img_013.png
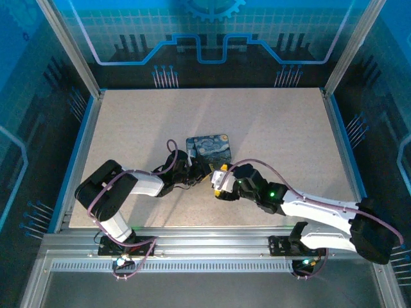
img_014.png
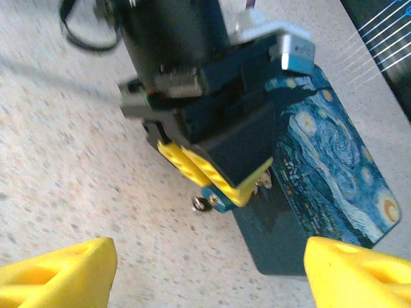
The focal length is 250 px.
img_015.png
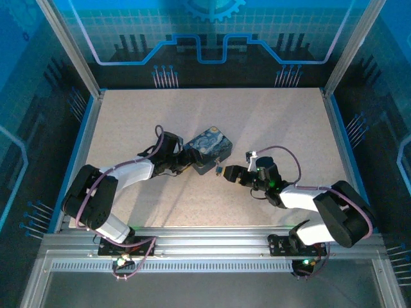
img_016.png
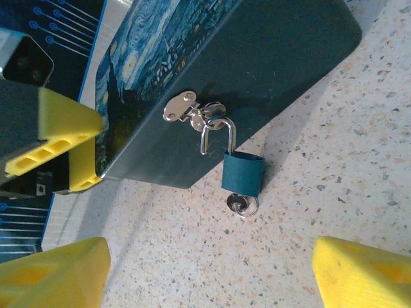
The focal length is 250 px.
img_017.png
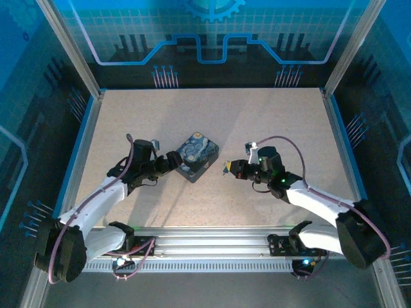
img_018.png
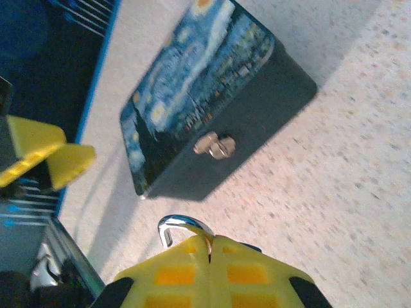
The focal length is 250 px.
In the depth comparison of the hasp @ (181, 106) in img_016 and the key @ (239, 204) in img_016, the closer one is the hasp.
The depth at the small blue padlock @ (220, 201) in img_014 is 17.1 centimeters.
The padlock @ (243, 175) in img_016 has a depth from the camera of 14.6 centimeters.
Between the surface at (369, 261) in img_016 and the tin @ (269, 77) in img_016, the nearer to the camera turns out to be the surface at (369, 261) in img_016.
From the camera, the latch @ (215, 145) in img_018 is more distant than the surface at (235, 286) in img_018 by 14.2 centimeters.
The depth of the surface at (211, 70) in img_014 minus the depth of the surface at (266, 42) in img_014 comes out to -2.1 centimeters.
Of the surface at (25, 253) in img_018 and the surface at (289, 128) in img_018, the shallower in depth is the surface at (289, 128) in img_018.
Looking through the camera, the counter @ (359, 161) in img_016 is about 12.1 centimeters away.
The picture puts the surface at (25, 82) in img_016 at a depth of 21.1 centimeters.
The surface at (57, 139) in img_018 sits 21.2 centimeters from the camera.
